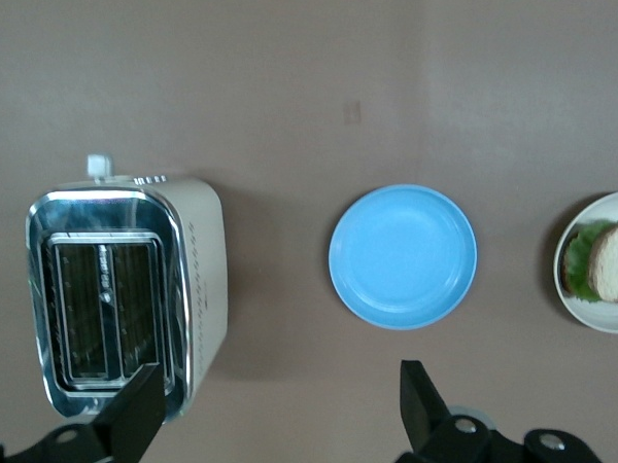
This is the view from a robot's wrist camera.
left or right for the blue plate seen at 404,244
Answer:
Right.
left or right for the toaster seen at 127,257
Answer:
Left.
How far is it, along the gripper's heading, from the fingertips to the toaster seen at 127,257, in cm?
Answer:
22.5 cm.
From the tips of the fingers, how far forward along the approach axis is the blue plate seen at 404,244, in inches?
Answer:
15.1 in.
